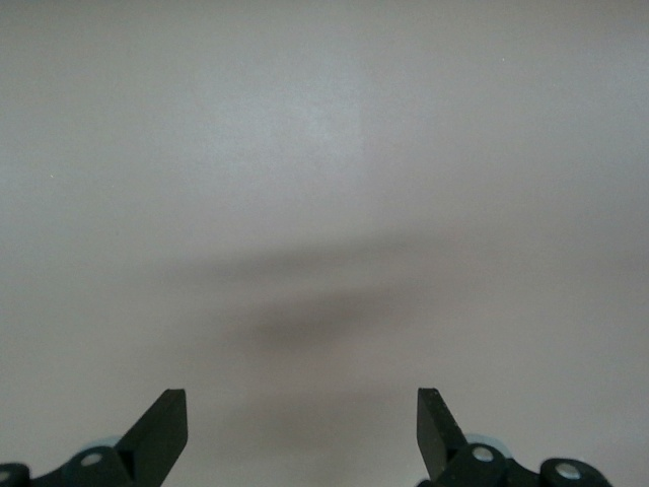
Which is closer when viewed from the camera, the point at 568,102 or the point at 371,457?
the point at 568,102

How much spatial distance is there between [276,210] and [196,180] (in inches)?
4.15

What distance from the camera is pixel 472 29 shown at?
0.466m

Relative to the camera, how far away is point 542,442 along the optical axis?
568 mm

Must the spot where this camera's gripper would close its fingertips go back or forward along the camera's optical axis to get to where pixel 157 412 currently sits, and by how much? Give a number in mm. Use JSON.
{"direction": "back", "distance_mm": 33}

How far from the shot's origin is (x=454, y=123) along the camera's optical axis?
1.586ft

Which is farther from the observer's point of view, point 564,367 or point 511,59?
point 564,367

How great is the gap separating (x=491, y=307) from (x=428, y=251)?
4.73 inches

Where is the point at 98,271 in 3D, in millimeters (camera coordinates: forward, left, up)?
(500, 293, -30)

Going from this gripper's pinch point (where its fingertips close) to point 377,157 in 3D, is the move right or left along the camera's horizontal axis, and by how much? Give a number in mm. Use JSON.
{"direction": "right", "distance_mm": 73}

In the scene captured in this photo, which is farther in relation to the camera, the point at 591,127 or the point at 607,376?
the point at 607,376

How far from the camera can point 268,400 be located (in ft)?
1.779

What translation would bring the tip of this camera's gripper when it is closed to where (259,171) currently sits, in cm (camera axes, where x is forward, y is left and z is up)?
(32.3, 7.5, 15.6)

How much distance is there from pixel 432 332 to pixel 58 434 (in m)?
0.533

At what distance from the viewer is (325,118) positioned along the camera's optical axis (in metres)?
0.479

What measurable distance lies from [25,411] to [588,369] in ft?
2.561

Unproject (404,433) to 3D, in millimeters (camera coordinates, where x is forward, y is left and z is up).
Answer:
(557, -109, -265)

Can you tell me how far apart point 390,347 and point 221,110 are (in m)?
0.376

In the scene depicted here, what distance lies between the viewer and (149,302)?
511 mm

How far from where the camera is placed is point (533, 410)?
0.559 m

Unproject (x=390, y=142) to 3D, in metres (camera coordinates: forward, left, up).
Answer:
(0.486, -0.078, 0.130)

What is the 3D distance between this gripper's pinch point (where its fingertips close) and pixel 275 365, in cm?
38.8

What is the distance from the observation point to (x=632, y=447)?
0.575 m

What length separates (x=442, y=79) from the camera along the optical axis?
1.555 feet

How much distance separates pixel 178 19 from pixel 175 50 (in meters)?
0.034
